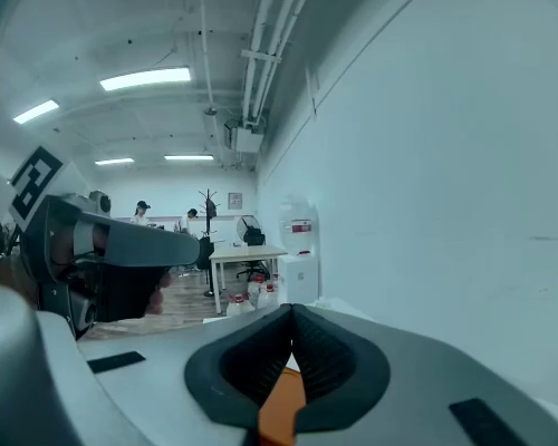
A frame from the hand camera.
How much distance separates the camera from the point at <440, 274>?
43 cm.
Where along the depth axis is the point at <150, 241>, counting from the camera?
11 cm.
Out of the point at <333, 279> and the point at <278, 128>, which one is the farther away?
The point at <278, 128>.
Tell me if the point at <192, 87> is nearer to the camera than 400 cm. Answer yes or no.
Yes.
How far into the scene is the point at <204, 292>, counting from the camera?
271 cm.
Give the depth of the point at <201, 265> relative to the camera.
264 cm.
